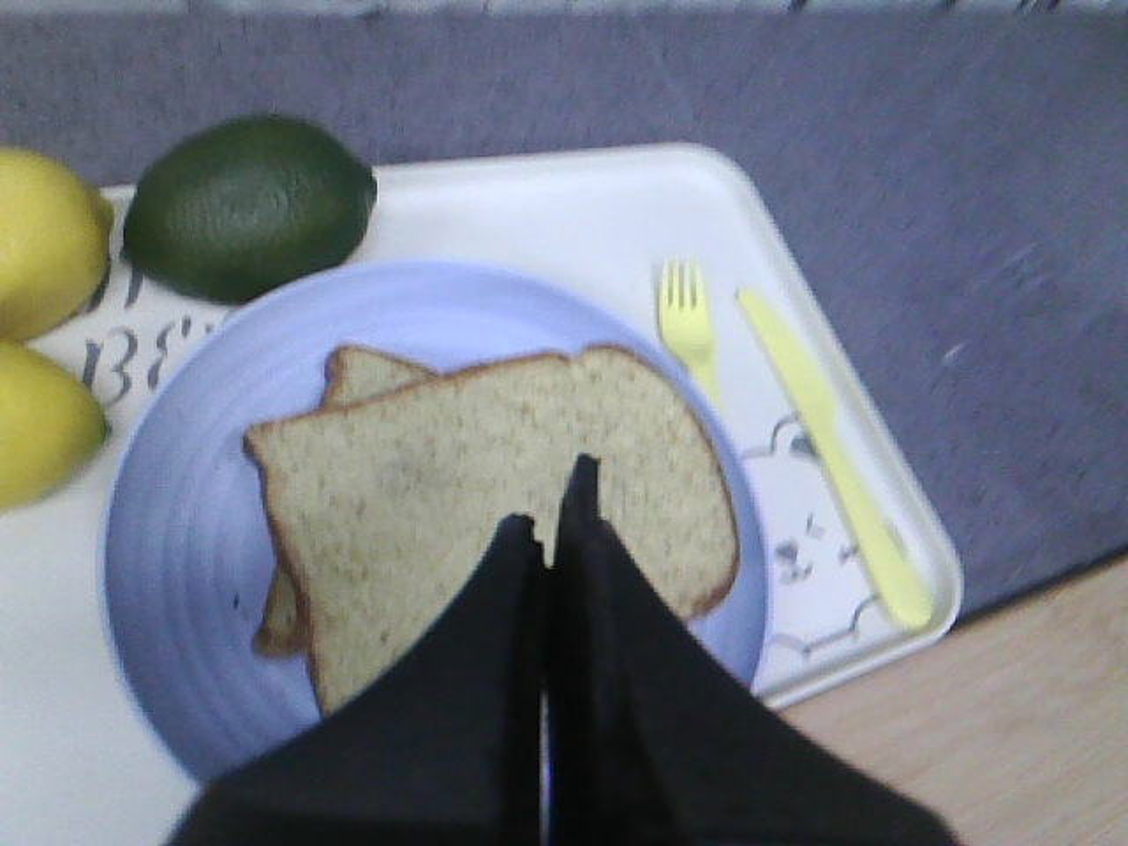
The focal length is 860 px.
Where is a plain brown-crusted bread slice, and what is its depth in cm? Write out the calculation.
Location: (390, 489)
Edge pixels: (289, 568), (714, 457)
Size in the image = √((714 − 289)² + (568 − 457)²) = 439 px
Real size ≈ 13.7 cm
Distance = focal length × real size / size in the image = 860 × 13.7 / 439 = 26.8 cm
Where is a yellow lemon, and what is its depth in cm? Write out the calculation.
Location: (57, 221)
Edge pixels: (56, 161), (56, 325)
Size in the image = 325 − 161 = 164 px
Real size ≈ 5.5 cm
Distance = focal length × real size / size in the image = 860 × 5.5 / 164 = 28.8 cm
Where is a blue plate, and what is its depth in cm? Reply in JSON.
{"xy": [185, 554], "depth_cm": 28.6}
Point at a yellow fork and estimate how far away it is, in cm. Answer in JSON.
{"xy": [688, 333], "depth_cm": 39.1}
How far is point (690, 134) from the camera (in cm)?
46.3
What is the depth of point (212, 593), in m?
0.287
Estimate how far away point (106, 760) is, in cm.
26.2
